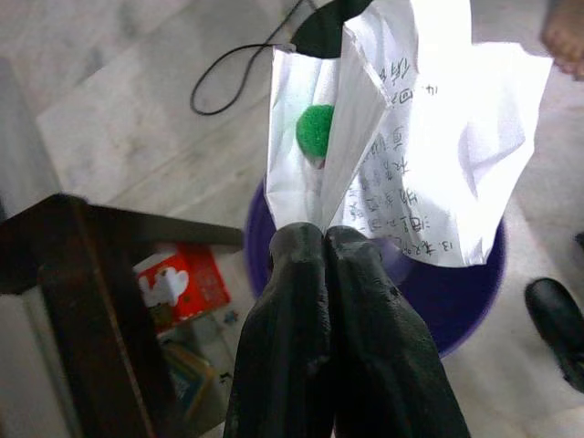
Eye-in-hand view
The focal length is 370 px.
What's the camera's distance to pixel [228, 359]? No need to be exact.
703 mm.
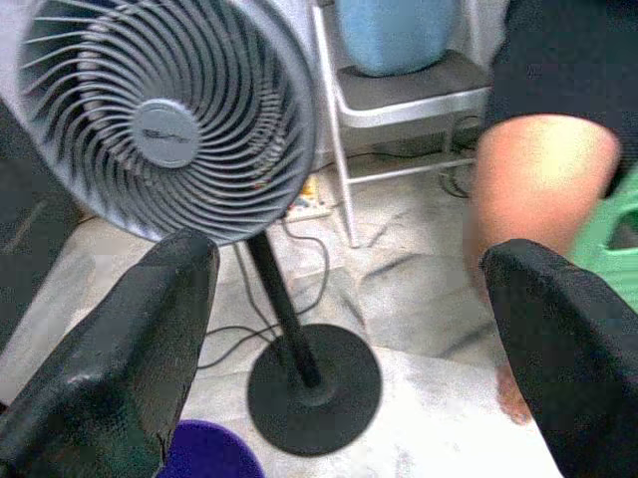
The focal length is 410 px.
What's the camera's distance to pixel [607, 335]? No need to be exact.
63 mm.
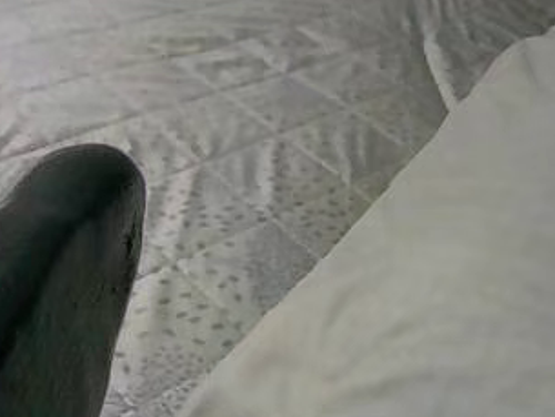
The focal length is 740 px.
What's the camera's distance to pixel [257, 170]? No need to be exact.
696 mm.
